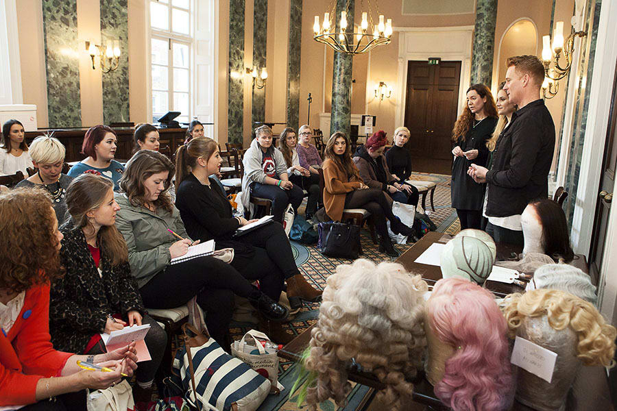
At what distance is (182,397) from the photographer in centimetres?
230

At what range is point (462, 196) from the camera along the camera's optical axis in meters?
3.83

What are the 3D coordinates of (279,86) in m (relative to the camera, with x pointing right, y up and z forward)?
(-0.83, 3.41, 13.52)

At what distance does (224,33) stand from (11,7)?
491 centimetres

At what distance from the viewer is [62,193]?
337 cm

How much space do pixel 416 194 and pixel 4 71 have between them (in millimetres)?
6478

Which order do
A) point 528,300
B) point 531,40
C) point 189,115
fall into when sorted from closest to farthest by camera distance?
point 528,300, point 189,115, point 531,40

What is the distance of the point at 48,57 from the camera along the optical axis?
7.61 metres

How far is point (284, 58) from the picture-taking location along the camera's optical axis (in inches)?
523

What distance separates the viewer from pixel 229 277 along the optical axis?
2803mm

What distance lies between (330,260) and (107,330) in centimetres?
301

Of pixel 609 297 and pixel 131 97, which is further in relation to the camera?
pixel 131 97

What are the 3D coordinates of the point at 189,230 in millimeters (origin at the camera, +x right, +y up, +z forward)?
(-862, -181, 3420)

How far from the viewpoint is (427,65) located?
14695 mm

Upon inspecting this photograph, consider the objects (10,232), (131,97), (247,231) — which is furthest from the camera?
(131,97)

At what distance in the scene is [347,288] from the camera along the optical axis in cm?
143

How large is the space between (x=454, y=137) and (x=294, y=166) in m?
2.69

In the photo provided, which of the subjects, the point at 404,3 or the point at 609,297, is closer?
the point at 609,297

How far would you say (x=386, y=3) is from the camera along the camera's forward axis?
14.7m

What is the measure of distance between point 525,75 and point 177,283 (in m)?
2.26

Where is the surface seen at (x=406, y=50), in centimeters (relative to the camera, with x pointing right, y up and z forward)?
(303, 482, 1465)

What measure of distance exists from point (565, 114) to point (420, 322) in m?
7.76

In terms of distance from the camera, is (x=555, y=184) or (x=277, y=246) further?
(x=555, y=184)
